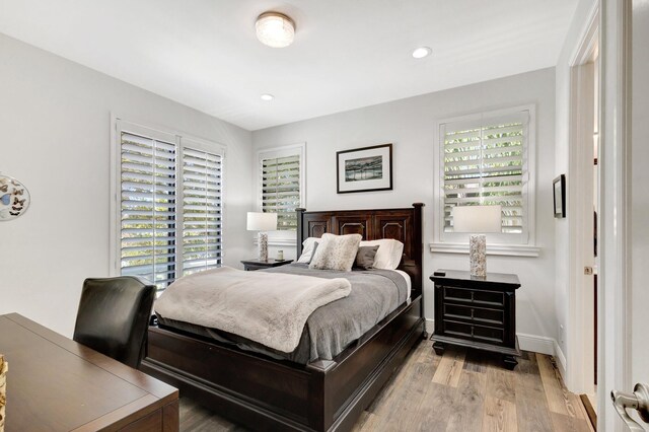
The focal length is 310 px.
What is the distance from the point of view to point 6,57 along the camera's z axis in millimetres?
2492

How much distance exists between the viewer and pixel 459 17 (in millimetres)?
2270

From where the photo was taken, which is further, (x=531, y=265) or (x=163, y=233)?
(x=163, y=233)

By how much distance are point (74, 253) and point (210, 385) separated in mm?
1983

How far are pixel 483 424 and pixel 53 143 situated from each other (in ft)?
13.3

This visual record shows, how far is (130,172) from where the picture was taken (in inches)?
130

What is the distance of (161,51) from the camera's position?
2.70m

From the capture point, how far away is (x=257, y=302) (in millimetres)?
1858

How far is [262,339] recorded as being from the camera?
174cm

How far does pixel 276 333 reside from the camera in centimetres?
170

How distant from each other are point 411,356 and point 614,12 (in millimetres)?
2779

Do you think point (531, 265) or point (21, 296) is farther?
point (531, 265)

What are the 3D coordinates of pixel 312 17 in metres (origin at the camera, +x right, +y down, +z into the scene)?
(-0.09, -1.47, 2.26)

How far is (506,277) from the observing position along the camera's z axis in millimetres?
2928

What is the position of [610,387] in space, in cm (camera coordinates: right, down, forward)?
(116, 70, 124)

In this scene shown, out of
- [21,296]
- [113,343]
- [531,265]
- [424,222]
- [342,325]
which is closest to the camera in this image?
[113,343]

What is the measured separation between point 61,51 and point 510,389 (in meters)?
4.68

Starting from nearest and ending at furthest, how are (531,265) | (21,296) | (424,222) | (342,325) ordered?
1. (342,325)
2. (21,296)
3. (531,265)
4. (424,222)

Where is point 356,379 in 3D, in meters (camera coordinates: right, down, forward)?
(0.21, 1.05, 1.96)

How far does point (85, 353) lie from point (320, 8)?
7.86ft

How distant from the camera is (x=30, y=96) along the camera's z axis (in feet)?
8.59

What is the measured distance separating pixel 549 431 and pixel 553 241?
1.74 meters

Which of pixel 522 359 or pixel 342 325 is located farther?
pixel 522 359
